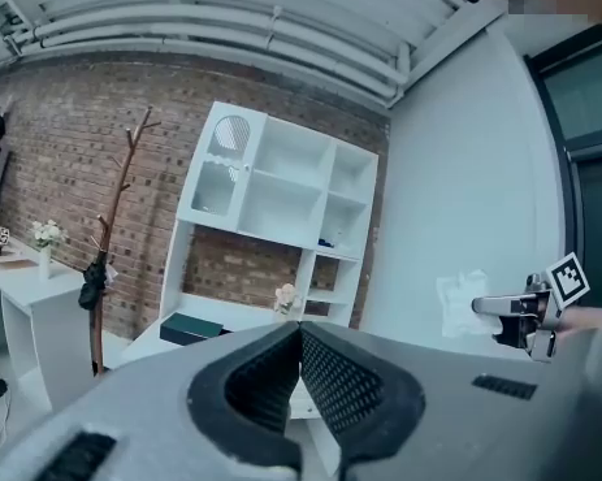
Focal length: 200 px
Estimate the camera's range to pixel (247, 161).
894mm

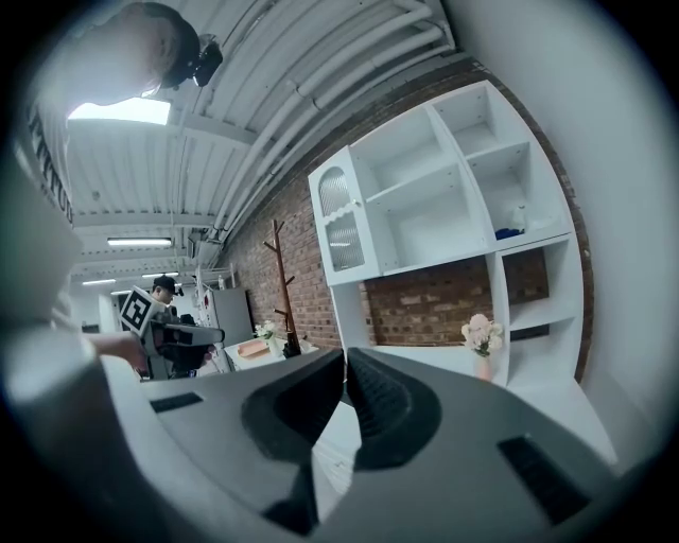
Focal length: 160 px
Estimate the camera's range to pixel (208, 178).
1586mm

